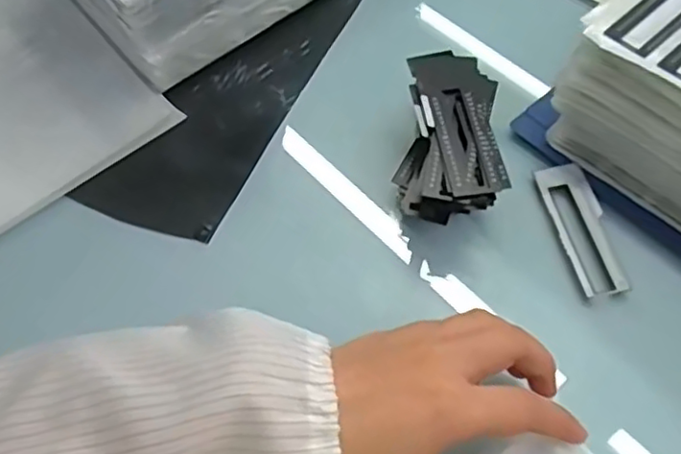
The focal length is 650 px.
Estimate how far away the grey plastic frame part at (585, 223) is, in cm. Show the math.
Edges: (555, 167), (610, 296)
Actual size ≈ 8.3 cm
Apparent size = √((610 - 555)² + (296 - 167)²) = 140 px
Depth = focal length × actual size / apparent size = 650 × 8.3 / 140 = 38.5 cm
